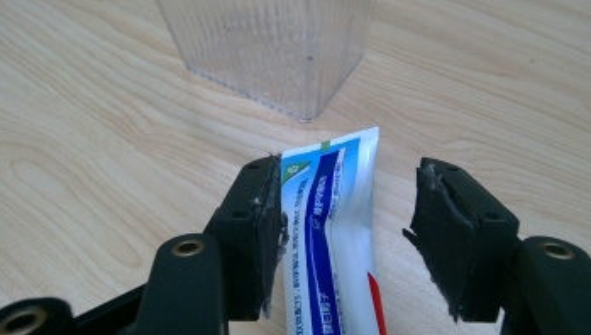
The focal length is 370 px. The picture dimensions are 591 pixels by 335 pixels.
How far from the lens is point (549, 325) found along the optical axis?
54 millimetres

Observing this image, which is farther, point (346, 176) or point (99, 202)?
point (99, 202)

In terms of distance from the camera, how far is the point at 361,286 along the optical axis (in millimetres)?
148

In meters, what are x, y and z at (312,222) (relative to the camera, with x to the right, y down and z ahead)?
(0.007, 0.023, 0.153)

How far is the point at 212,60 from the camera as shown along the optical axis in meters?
0.22

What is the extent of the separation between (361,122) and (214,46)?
9.5 cm

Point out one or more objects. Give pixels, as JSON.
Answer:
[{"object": "clear plastic box", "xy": [268, 34]}]

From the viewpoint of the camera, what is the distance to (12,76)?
9.92 inches

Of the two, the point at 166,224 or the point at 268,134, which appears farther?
the point at 268,134

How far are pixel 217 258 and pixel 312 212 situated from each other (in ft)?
0.29

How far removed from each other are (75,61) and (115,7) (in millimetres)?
61

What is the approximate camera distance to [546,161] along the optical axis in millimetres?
202

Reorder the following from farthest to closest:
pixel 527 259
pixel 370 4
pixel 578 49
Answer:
pixel 578 49, pixel 370 4, pixel 527 259

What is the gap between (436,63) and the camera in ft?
0.81

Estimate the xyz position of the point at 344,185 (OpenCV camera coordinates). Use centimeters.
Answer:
(2.2, 0.8, 16.5)

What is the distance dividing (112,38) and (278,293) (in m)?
0.22

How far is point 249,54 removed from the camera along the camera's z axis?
19.8 centimetres

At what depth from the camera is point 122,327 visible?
6.9cm
